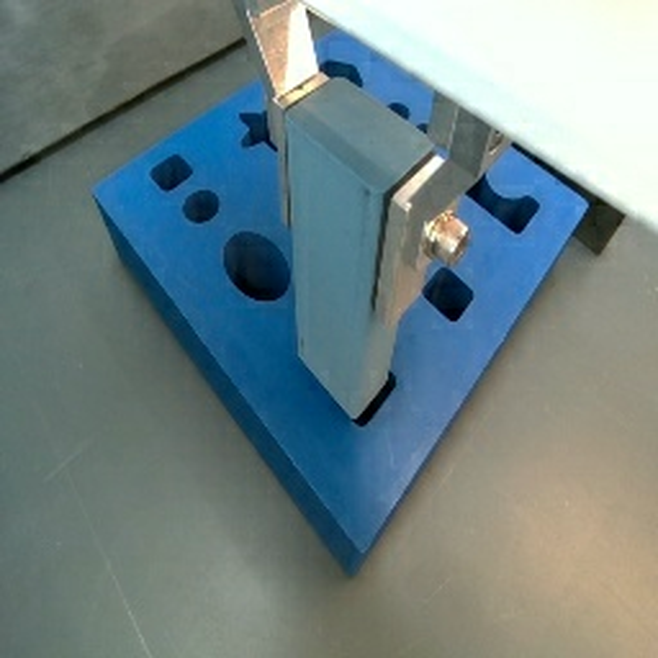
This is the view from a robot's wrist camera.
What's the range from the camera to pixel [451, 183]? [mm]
112 mm

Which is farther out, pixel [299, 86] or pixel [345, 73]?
pixel [345, 73]

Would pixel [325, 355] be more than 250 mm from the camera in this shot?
no

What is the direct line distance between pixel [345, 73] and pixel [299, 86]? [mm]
221 mm

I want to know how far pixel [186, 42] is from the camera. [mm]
388 mm

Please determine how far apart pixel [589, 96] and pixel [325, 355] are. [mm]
127 mm

